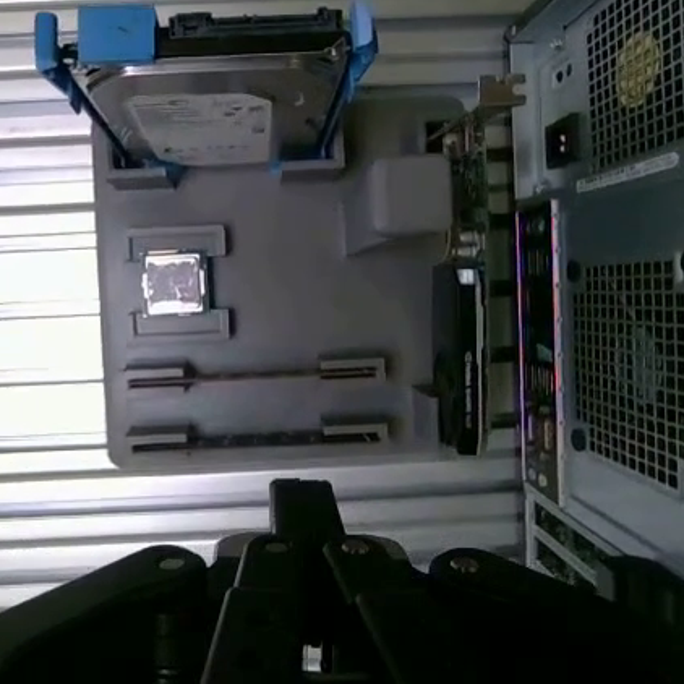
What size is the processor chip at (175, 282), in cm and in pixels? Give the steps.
Actual span ≈ 3.4 cm
Opposite edges: (175, 253), (175, 315)
Span in pixels = 315 - 253 = 62 px
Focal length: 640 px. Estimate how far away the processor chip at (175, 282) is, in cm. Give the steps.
Distance = focal length × actual span / span in pixels = 640 × 3.4 / 62 = 35.1 cm
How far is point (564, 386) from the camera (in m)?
0.318
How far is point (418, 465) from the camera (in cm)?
37.8
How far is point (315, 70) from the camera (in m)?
0.234
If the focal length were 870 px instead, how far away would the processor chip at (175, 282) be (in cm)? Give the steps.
Distance = focal length × actual span / span in pixels = 870 × 3.4 / 62 = 47.7 cm
